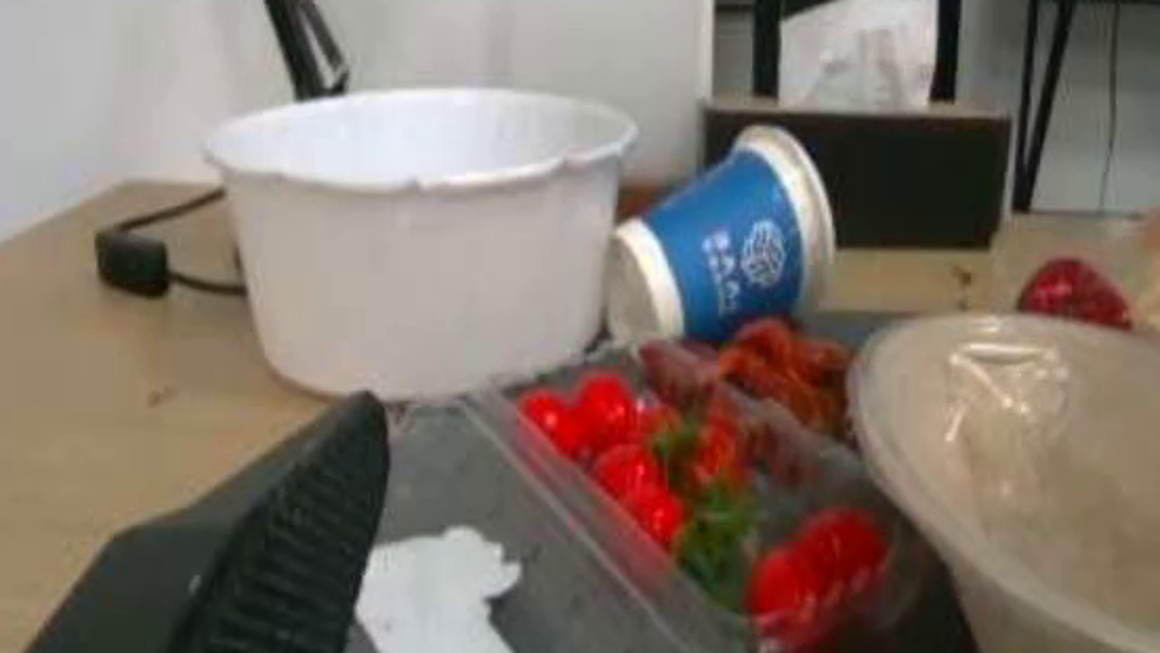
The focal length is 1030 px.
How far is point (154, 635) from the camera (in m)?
0.079
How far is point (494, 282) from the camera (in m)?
0.485
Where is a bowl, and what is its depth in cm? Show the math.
Pixel: (421, 229)
Opposite edges: (241, 249), (609, 238)
Size in pixels = sqrt((609 - 241)^2 + (249 - 238)^2) = 368 px
Real size: about 17.6 cm
Distance = focal length * real size / size in pixels = 1030 * 17.6 / 368 = 49.3 cm
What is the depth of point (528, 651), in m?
0.327
